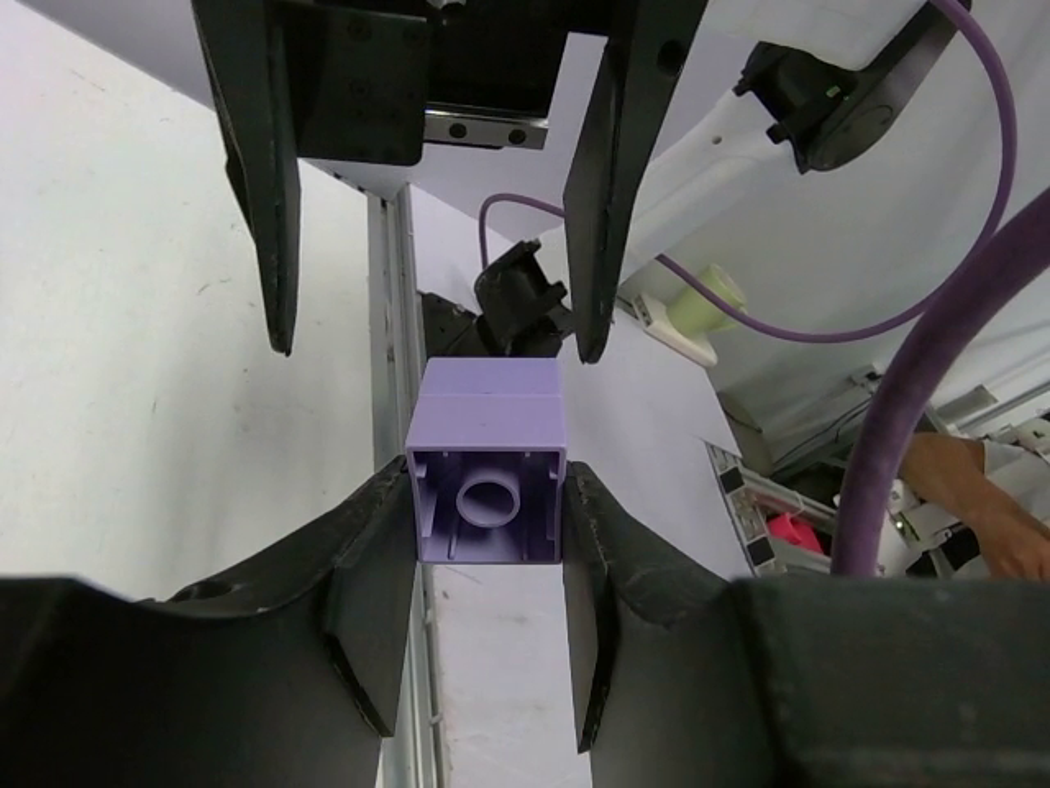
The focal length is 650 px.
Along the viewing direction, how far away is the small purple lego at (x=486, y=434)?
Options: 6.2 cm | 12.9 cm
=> 12.9 cm
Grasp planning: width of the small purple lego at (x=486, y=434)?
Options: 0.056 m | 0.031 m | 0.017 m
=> 0.031 m
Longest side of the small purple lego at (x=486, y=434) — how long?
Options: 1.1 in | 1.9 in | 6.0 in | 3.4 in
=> 1.9 in
